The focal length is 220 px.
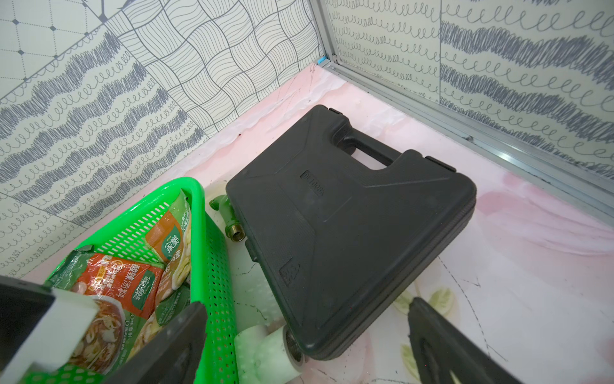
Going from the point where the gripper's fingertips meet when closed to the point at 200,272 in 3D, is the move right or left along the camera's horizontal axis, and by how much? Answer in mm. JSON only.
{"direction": "left", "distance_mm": 91}

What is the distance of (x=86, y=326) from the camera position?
11.6 cm

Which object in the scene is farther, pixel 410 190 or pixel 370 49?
pixel 370 49

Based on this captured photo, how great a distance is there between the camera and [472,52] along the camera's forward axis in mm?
273

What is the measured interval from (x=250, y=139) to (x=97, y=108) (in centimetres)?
33.3

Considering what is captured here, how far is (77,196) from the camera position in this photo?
53.8cm

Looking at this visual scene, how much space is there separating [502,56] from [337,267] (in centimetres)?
29.1

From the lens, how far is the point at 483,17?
0.239 metres

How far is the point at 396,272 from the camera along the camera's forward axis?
16.2cm

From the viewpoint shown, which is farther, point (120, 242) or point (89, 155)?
point (89, 155)

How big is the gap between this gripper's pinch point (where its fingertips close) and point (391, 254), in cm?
9.8

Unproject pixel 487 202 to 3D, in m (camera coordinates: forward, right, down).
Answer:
(0.215, 0.185, 0.014)

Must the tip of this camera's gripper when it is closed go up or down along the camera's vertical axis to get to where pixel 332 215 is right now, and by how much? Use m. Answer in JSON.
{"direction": "up", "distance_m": 0.026}

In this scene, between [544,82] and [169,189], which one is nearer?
[544,82]

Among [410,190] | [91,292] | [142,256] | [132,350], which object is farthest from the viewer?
[142,256]

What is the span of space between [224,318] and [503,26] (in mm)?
401

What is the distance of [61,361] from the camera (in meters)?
0.107

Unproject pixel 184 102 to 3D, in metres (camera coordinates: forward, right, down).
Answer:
(0.521, -0.290, -0.193)

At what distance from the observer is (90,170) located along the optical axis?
519 mm

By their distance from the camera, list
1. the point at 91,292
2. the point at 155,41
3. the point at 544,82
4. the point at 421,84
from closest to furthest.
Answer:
the point at 544,82, the point at 91,292, the point at 421,84, the point at 155,41

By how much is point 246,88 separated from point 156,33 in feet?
0.666

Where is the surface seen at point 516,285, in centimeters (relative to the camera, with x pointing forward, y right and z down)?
(17.5, 17.4, 7.5)

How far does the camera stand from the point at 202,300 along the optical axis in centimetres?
16.9

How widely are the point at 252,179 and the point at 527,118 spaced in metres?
0.349

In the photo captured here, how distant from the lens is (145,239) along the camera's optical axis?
32.2 centimetres

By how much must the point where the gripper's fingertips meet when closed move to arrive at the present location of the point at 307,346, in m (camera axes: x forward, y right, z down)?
(0.061, 0.002, 0.057)

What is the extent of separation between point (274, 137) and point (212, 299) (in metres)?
0.312
